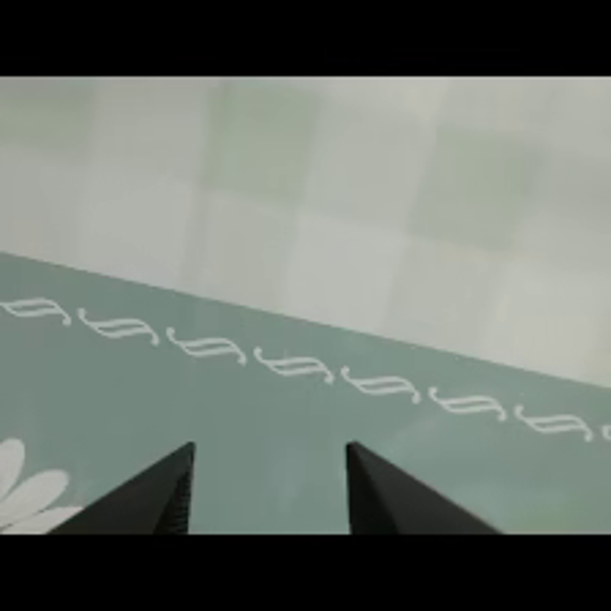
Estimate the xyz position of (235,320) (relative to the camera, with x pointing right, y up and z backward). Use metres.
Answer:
(-0.012, 0.008, -0.255)

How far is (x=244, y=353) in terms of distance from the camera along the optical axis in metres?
0.259

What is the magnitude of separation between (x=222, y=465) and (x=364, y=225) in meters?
0.120

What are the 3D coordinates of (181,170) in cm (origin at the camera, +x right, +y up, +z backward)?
(-3.2, 6.4, -23.7)

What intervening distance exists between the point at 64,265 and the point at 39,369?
4.7 centimetres

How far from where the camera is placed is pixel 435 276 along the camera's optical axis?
0.806 ft

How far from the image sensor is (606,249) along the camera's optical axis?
9.37 inches

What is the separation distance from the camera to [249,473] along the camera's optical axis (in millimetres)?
276

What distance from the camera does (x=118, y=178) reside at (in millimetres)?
239

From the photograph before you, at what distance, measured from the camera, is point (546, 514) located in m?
0.274

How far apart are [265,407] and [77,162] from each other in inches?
4.86

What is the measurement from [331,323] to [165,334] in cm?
6.9

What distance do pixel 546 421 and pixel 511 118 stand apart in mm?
123

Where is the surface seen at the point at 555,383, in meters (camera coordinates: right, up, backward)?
(0.119, -0.018, -0.257)

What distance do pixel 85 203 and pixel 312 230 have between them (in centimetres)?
8.8

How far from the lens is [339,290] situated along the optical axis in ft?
0.818

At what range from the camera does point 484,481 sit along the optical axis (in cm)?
27.2

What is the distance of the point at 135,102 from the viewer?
22.9 cm
